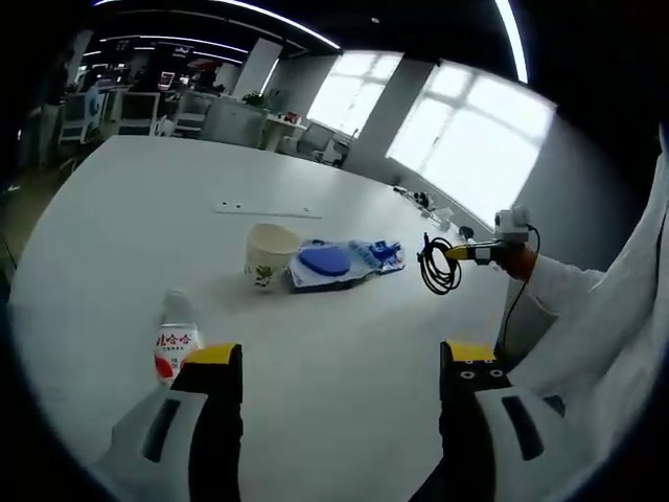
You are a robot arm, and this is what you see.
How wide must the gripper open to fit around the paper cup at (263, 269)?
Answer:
I'd estimate 2.4 in.
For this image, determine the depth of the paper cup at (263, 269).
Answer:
10.7 in or so.
